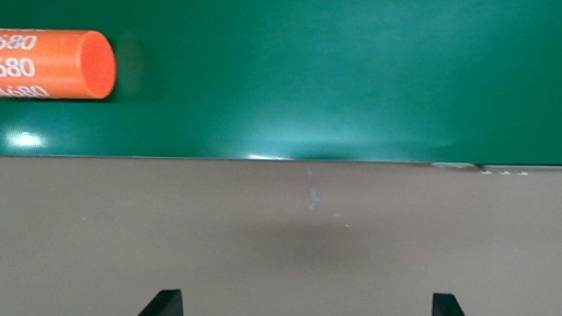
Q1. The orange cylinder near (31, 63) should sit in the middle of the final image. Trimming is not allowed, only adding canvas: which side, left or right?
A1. left

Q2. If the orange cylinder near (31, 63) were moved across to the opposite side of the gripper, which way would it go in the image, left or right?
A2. right

